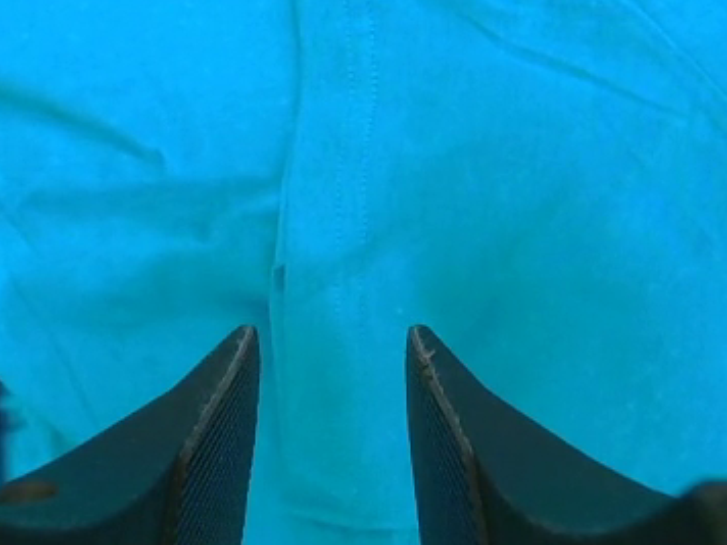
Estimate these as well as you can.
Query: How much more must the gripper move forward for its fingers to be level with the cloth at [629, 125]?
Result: roughly 7.4 centimeters
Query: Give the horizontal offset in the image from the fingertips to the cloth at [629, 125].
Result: right: 7.6 centimeters
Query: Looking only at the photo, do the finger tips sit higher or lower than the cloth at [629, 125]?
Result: lower
